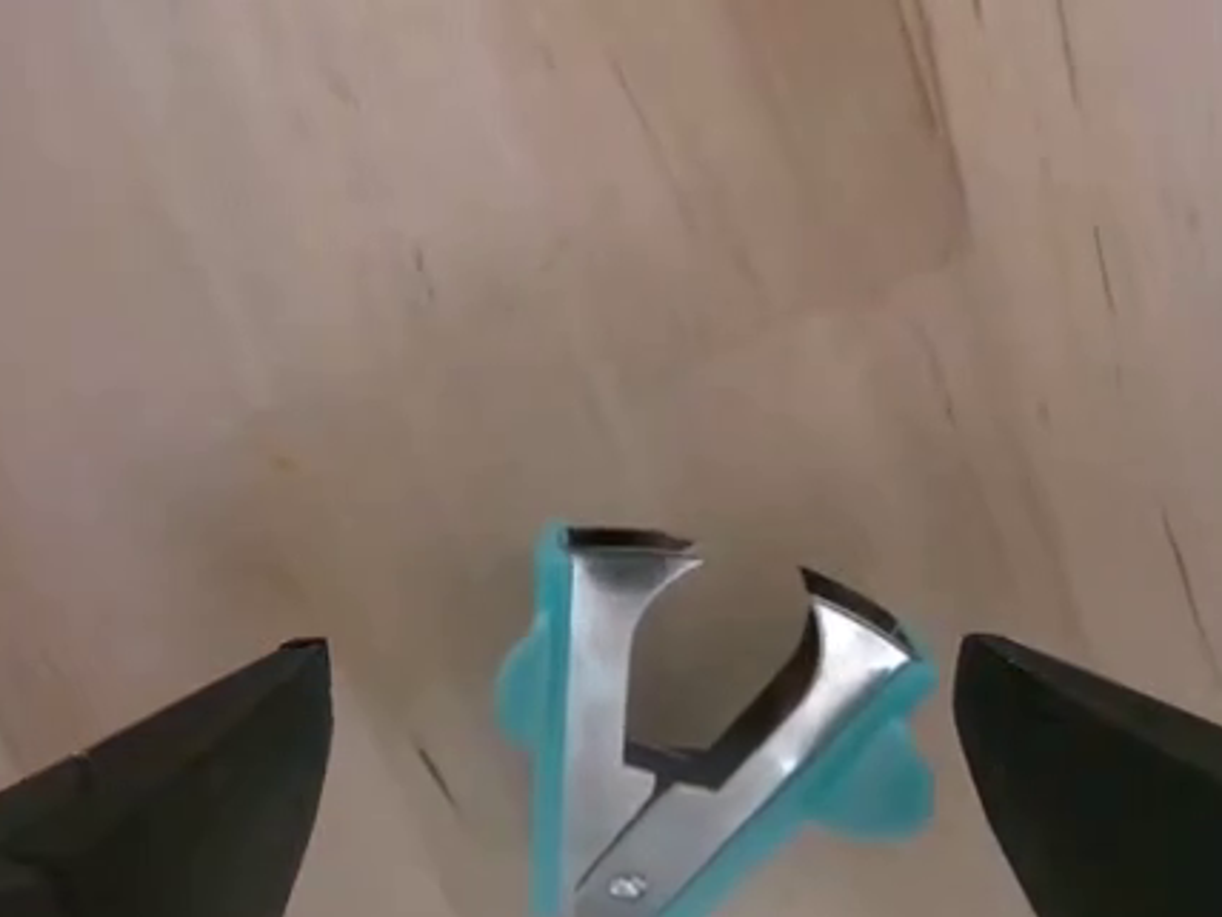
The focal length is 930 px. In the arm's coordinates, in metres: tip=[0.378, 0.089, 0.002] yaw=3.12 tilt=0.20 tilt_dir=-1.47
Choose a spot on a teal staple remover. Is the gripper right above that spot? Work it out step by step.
Teal staple remover: pixel (660, 824)
Going straight down, the gripper lands at: (649, 648)
Gap right in the image ≈ 0.000 m
Gap up in the image ≈ -0.018 m
Image right, in the arm's axes = (cos(yaw), sin(yaw)) = (cos(3.12), sin(3.12)) = (-1.000, 0.022)
Image up, in the arm's axes = (-sin(yaw), cos(yaw)) = (-0.022, -1.000)
Move = gap right · image right + gap up · image up = 0.000 · (-1.000, 0.022) + (-0.018) · (-0.022, -1.000) = (0.000, 0.018) m
Goal = tip + move = (0.378, 0.089) + (0.000, 0.018) = (0.378, 0.107) m
Length of the move = √(0.000² + 0.018²) = 0.018 m
Lined up (within 0.02 m)? 0.018 < 0.02, so yes
